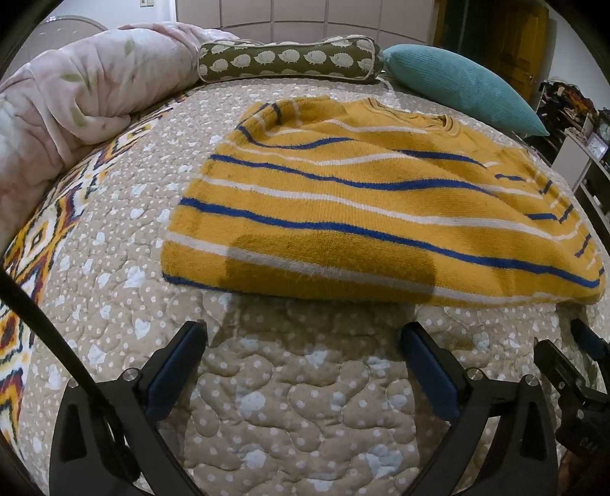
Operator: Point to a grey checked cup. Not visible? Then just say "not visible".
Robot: not visible
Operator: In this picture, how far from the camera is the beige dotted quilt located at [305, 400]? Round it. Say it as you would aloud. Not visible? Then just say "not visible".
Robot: nine centimetres
